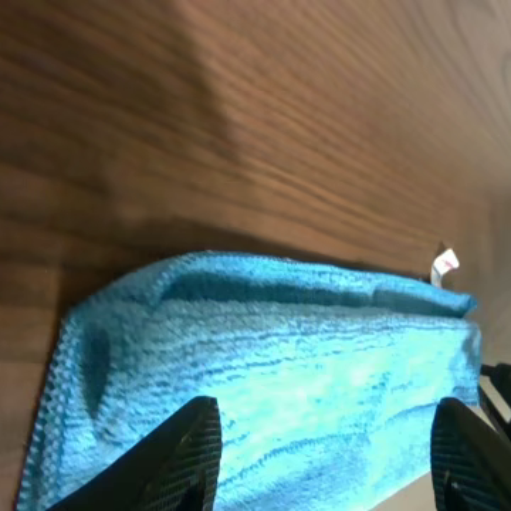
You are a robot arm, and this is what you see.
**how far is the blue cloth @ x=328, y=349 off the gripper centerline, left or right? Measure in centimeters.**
right 0.4 cm

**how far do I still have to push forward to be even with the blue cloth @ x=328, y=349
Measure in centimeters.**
approx. 7.6 cm

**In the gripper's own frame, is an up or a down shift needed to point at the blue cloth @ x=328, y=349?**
down

